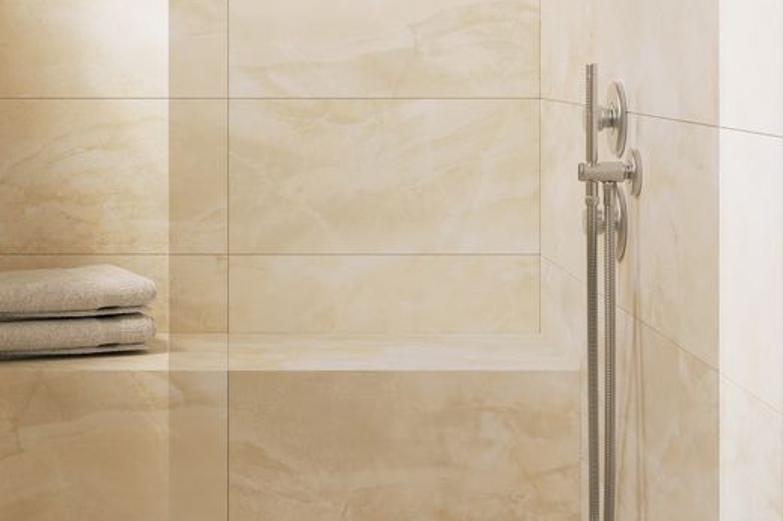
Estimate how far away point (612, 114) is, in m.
2.14
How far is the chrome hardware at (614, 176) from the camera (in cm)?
213.7
